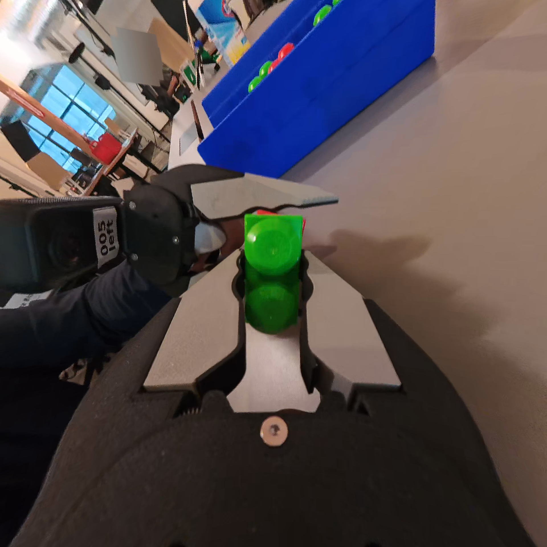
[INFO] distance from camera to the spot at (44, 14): 374.5 cm
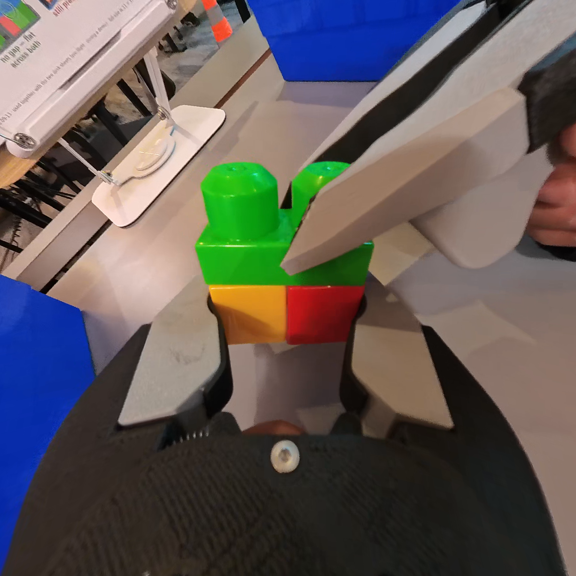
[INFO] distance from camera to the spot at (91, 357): 24.4 cm
